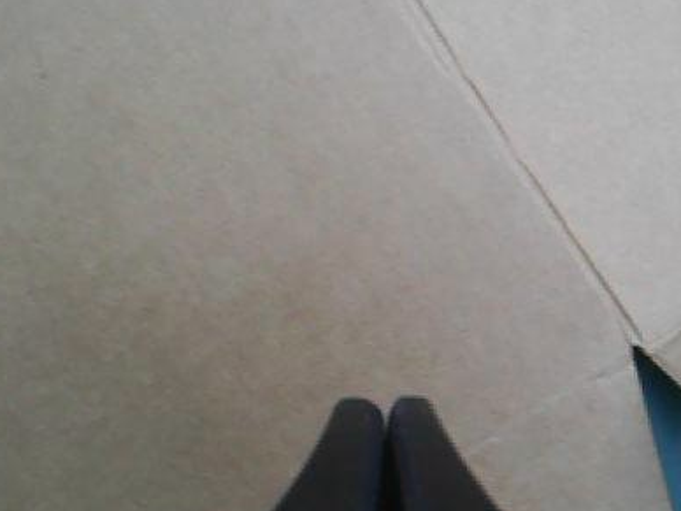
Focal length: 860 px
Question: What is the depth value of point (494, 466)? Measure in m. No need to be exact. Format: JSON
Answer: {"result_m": 0.23}

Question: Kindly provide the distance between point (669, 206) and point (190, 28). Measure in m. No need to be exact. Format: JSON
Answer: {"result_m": 0.13}

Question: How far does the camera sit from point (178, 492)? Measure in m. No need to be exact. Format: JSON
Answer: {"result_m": 0.22}

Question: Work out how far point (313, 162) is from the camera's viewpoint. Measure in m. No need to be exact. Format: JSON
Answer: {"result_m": 0.22}

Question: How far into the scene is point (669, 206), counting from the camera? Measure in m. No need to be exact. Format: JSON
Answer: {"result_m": 0.22}

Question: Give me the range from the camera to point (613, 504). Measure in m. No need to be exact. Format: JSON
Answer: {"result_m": 0.23}

